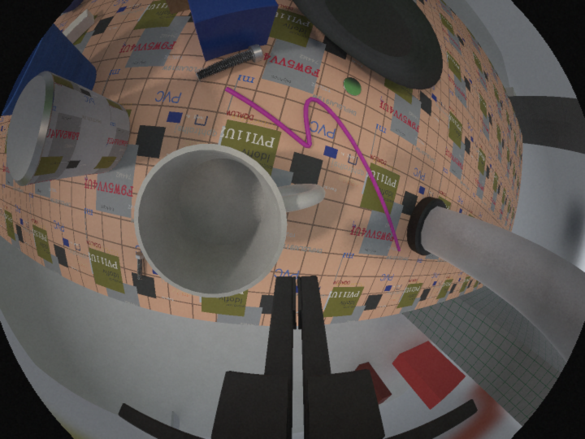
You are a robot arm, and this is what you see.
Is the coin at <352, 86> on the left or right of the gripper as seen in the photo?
right
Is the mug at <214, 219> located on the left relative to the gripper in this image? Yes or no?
Yes.
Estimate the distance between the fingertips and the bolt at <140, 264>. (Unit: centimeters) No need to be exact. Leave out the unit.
17
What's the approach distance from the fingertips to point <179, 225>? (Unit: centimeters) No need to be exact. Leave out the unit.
5
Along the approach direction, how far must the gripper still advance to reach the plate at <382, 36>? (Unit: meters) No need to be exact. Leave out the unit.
0.15
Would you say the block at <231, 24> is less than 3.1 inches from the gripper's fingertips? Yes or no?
No.
